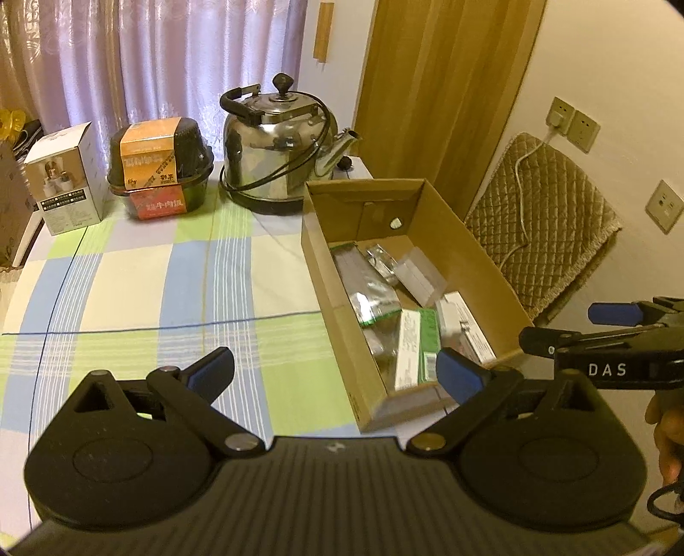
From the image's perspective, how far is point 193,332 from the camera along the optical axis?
0.413 metres

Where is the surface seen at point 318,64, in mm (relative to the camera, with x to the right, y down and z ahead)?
(-62, -751, 966)

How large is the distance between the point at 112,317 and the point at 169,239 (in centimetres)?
18.2

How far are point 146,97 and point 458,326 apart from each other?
1.605m

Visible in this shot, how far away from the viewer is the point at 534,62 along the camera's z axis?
642 mm

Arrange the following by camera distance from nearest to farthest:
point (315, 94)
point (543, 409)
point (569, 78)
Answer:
point (543, 409), point (569, 78), point (315, 94)

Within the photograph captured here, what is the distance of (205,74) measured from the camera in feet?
3.918

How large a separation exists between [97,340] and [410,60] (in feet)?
2.801

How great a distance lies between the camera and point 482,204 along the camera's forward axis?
909 millimetres

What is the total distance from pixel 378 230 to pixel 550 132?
2.022 feet

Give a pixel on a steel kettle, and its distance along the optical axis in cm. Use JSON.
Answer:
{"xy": [278, 150], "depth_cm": 51.3}

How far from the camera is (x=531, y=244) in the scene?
2.438 ft

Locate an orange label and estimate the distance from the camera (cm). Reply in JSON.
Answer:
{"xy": [160, 171], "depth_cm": 46.8}

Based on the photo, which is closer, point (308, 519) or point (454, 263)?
point (308, 519)

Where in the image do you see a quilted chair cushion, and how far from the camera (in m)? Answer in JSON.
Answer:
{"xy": [543, 231], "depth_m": 0.702}

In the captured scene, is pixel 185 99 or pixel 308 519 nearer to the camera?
pixel 308 519

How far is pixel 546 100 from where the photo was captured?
25.74 inches

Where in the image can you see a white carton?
(64, 193)

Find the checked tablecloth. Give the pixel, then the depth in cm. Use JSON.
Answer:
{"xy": [150, 291], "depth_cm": 44.5}

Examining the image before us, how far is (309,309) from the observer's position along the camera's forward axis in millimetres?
469

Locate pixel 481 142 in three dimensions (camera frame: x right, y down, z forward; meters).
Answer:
(0.455, -0.413, 0.867)

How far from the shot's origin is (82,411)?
0.062 metres
